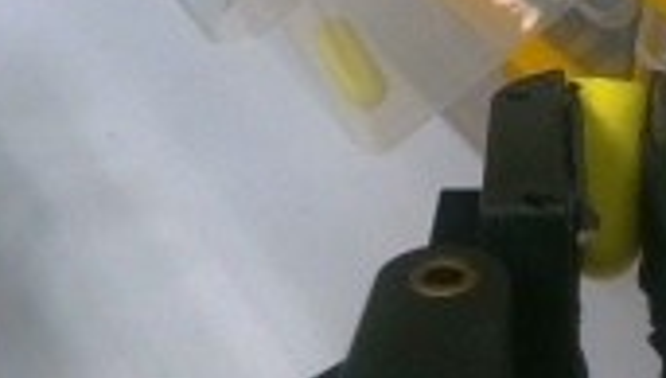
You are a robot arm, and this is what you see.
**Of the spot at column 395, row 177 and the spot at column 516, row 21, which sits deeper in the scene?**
The spot at column 395, row 177.

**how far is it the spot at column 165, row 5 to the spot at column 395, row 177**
14.1 cm.

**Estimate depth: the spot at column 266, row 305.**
32.8 cm.

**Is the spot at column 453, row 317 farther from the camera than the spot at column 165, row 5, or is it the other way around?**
The spot at column 165, row 5.

